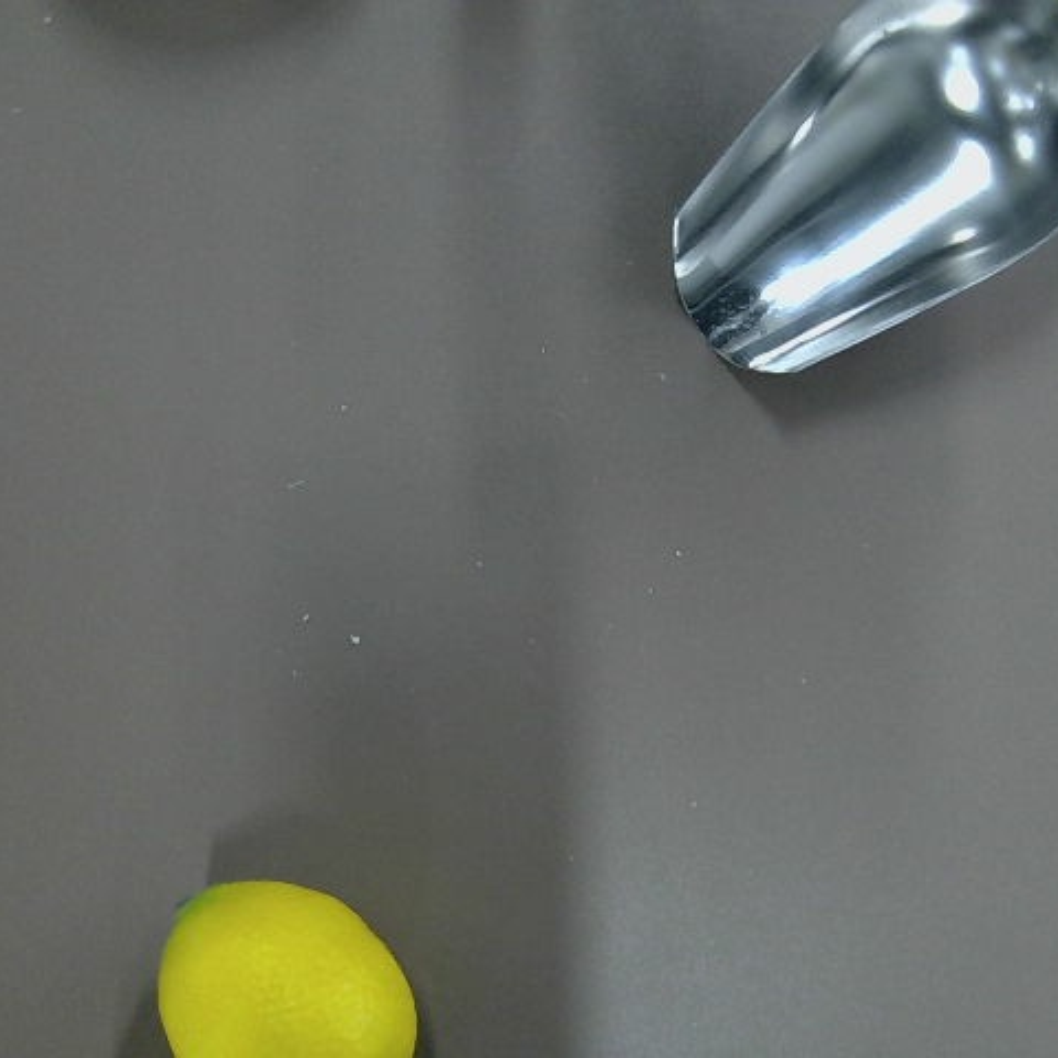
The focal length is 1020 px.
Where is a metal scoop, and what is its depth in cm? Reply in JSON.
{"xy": [937, 137], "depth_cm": 33.5}
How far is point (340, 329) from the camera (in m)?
0.371
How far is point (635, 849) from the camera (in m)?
0.355
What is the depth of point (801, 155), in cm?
33.8
